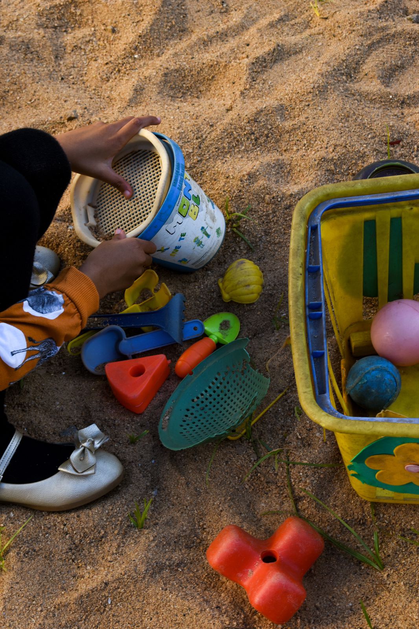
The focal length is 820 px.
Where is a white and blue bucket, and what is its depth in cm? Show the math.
Location: (151, 204)
Endpoints: (76, 175), (223, 237)
Apparent size = √((223 − 76)² + (237 − 175)²) = 160 px
Physical size ≈ 20.2 cm
Depth = focal length × physical size / apparent size = 820 × 20.2 / 160 = 103.5 cm
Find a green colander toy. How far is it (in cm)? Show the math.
Location: (212, 399)
Endpoints: (165, 445), (249, 360)
Apparent size = √((249 − 165)² + (445 − 360)²) = 120 px
Physical size ≈ 14.2 cm
Depth = focal length × physical size / apparent size = 820 × 14.2 / 120 = 97.0 cm
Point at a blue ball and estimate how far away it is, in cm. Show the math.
Location: (373, 383)
Endpoints: (354, 364), (392, 402)
Apparent size = √((392 − 354)² + (402 − 364)²) = 54 px
Physical size ≈ 6.0 cm
Depth = focal length × physical size / apparent size = 820 × 6.0 / 54 = 91.1 cm
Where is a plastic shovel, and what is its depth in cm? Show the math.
Location: (130, 345)
Endpoints: (81, 355), (203, 326)
Apparent size = √((203 − 81)² + (355 − 326)²) = 125 px
Physical size ≈ 15.9 cm
Depth = focal length × physical size / apparent size = 820 × 15.9 / 125 = 104.3 cm
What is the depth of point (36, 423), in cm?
101.3
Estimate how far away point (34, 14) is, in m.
1.357
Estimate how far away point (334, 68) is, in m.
1.235
